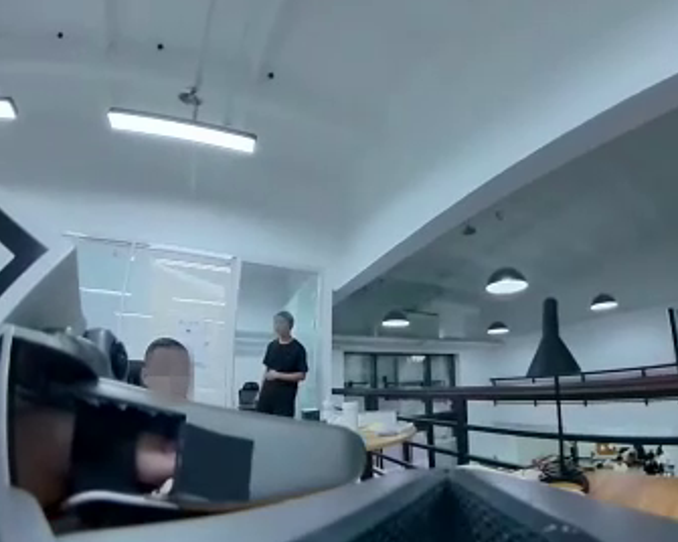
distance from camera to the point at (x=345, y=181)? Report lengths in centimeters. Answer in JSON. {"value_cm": 397.9}
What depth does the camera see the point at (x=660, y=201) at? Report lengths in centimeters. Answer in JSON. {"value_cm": 235.2}
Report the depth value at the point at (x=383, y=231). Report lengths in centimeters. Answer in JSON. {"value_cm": 277.1}
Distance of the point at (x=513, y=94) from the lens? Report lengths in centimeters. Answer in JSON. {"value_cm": 148.2}
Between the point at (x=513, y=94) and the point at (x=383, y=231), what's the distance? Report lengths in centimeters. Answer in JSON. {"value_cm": 156.9}
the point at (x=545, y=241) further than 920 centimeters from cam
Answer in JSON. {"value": false}
